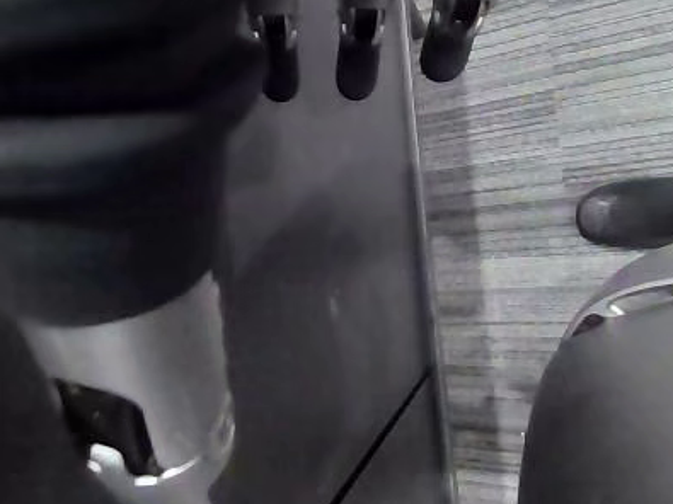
### Not the pixel distance, the real one: how far is point column 590, row 50 from point column 154, row 453?
A) 966 mm
B) 661 mm
C) 1414 mm
D) 452 mm
B) 661 mm

### How far are point column 667, row 60 and point column 464, row 387 from each other?
A) 430 mm
B) 204 mm
C) 904 mm
A) 430 mm

### depth of point column 515, row 348
A) 650 mm
B) 1019 mm
C) 1598 mm
A) 650 mm

